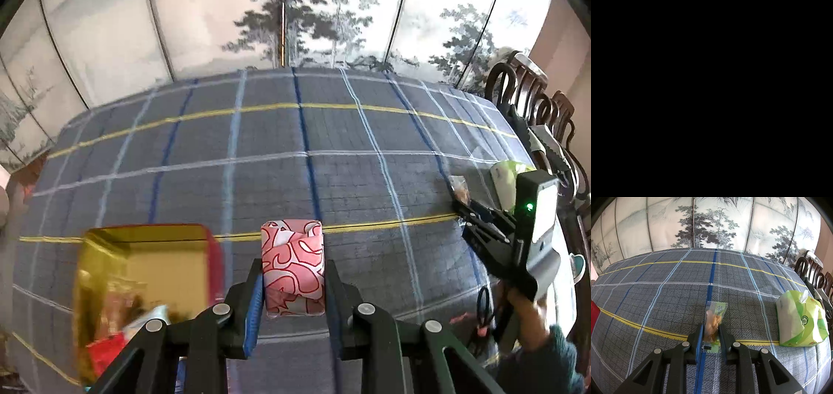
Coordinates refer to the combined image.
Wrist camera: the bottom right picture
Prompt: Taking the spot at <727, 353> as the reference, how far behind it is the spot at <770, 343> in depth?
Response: 40 mm

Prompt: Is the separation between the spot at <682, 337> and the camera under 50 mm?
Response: no

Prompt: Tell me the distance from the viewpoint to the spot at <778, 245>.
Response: 620 mm

